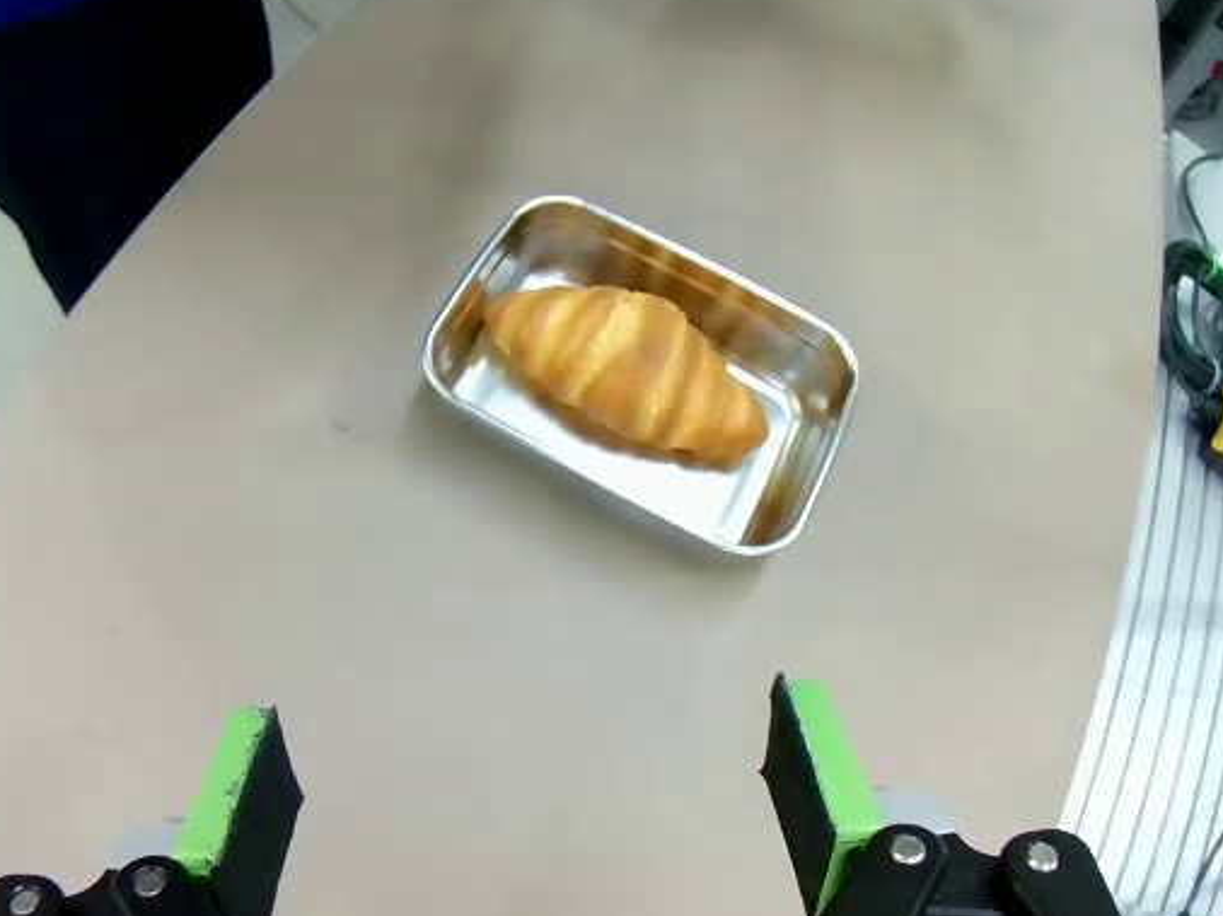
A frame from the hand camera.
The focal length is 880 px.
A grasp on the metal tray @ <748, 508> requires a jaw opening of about 12 centimetres.
